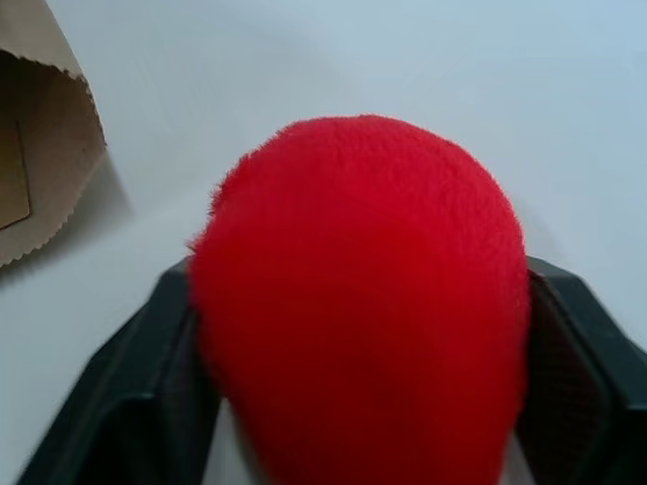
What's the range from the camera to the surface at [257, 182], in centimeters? 7.3
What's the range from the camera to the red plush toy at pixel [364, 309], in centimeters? 6.0
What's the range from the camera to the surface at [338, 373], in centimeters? 6.0
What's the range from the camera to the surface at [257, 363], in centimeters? 6.3
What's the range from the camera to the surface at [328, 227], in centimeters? 6.3
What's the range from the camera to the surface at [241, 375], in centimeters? 6.5
